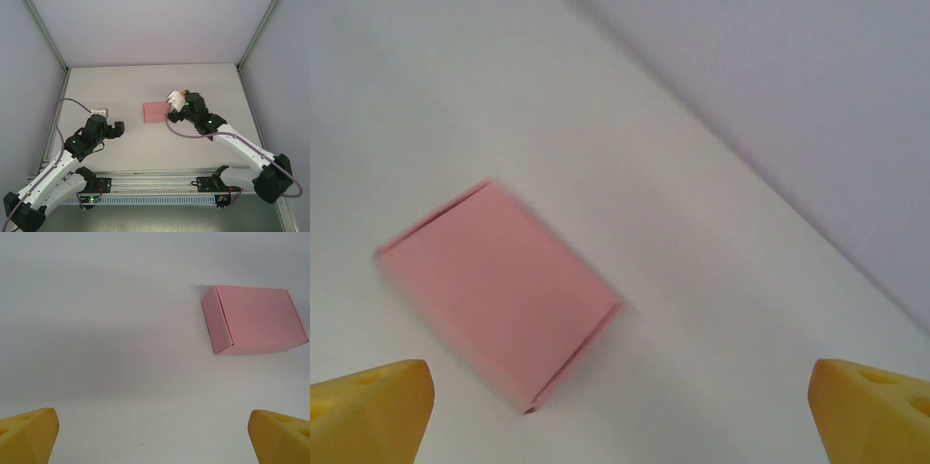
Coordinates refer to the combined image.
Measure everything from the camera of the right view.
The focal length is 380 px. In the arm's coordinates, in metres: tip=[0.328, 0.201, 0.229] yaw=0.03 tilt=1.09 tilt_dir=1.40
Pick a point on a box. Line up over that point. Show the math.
Box: at (499, 290)
Spot straight below the gripper: (516, 445)
Error right in the picture: about -0.031 m
Error up in the picture: about 0.093 m
Picture right, in the arm's axes = (cos(yaw), sin(yaw)) = (cos(0.03), sin(0.03)) = (1.000, 0.030)
Picture up, in the arm's axes = (-sin(yaw), cos(yaw)) = (-0.030, 1.000)
Move = error right * picture right + error up * picture up = -0.031 * (1.000, 0.030) + 0.093 * (-0.030, 1.000) = (-0.034, 0.092) m
Goal = tip + move = (0.328, 0.201) + (-0.034, 0.092) = (0.294, 0.293) m
Length of the move = sqrt((-0.034)^2 + 0.092^2) = 0.098 m
Already lined up (within 0.02 m)? 0.098 >= 0.02, so no
